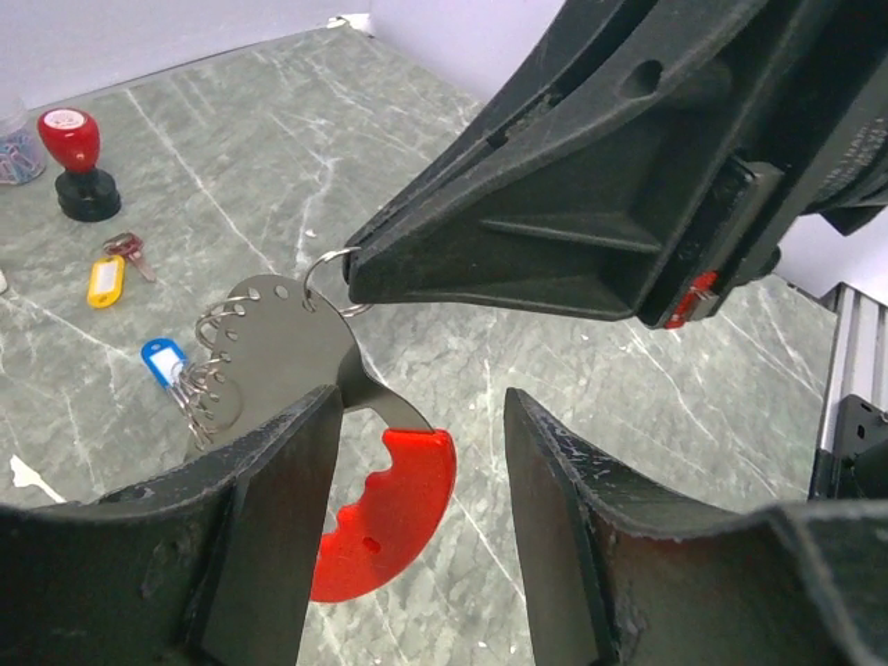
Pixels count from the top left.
Prompt: Which way — left or right — should the gripper slide to line up with the yellow key tag?
Response: left

Prompt: Should the robot shift its gripper right or left to close the space between the gripper and the blue-tagged key?
Response: left

